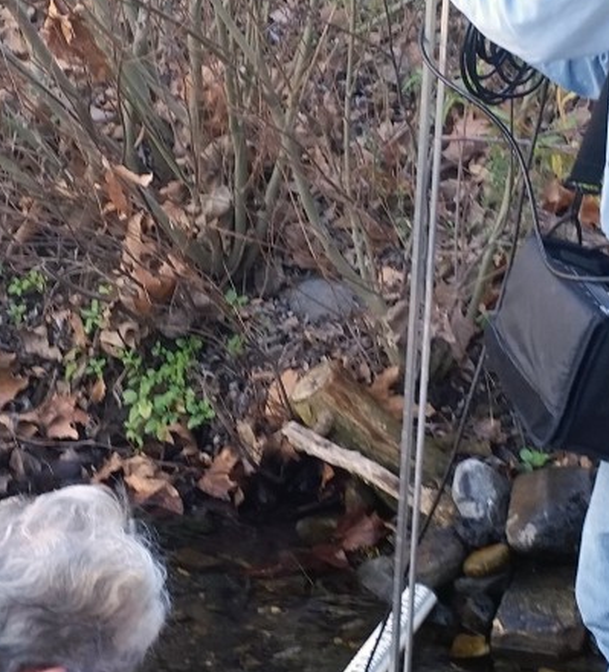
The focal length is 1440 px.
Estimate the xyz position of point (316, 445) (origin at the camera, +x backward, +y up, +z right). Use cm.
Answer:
(-469, -36, 4)

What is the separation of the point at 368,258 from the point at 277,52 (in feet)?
2.47

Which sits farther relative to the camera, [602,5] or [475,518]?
[475,518]

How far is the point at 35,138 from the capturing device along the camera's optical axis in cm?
504

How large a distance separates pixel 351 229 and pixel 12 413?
4.83 ft

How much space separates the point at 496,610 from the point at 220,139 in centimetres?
195

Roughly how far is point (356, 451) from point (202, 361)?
0.82 metres

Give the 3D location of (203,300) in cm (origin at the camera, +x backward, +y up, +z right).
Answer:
(-518, 13, -36)

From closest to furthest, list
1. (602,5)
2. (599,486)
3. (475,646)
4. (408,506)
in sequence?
(602,5) → (599,486) → (408,506) → (475,646)

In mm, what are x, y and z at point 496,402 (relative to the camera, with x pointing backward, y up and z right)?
(-4792, -222, 643)

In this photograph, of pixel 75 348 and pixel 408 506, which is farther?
pixel 75 348

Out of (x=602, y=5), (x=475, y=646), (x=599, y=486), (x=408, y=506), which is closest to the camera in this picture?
(x=602, y=5)

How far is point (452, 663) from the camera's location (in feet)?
13.2

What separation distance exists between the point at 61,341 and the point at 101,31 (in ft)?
4.11

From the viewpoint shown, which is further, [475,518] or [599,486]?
[475,518]

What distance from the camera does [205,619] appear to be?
170 inches

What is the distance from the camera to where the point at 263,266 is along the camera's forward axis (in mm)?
5297

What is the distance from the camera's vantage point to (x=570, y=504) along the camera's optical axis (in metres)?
4.26

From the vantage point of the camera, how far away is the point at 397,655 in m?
3.15

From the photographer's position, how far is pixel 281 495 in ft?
16.3

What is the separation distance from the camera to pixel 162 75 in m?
5.16

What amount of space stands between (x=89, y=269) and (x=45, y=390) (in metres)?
0.48

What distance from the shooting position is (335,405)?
4.63 metres
